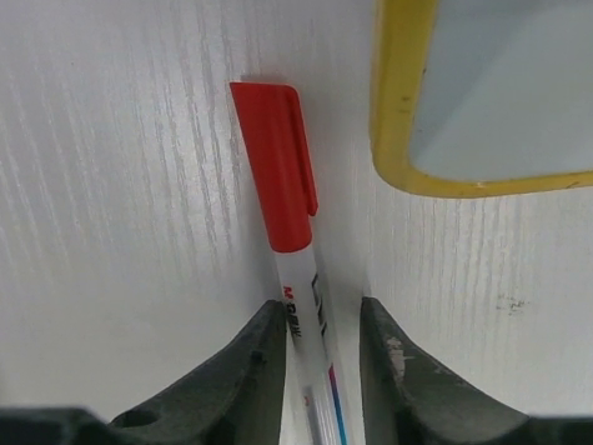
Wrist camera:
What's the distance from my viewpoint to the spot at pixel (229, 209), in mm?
Around 141 mm.
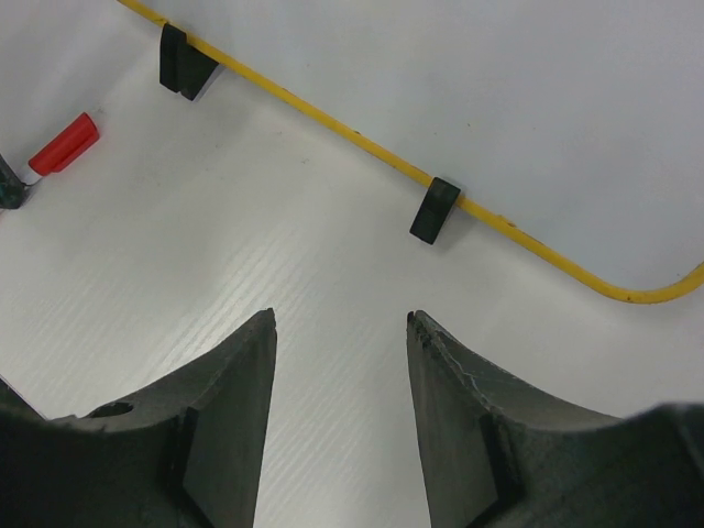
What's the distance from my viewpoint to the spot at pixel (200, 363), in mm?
Around 99 mm.
